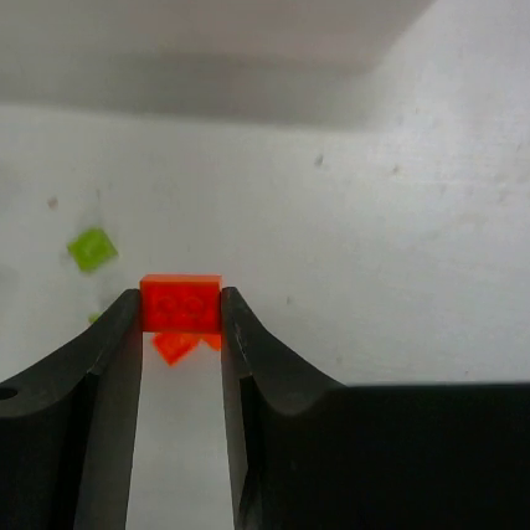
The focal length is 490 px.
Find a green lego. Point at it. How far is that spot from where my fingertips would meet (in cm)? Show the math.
Where the fingertips would meet: at (182, 299), depth ≈ 14.9 cm
Green lego: at (91, 250), depth ≈ 24.0 cm
Forward = object depth − fingertip depth = 24.0 − 14.9 = 9.1 cm
Right of the fingertips ≈ -4.8 cm
Down from the fingertips ≈ -1.2 cm
Distance = √(forward² + right² + down²) = √(9.1² + (-4.8)² + (-1.2)²) = 10.4 cm
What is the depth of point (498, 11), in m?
0.21
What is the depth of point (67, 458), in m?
0.06
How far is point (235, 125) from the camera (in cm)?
23.0
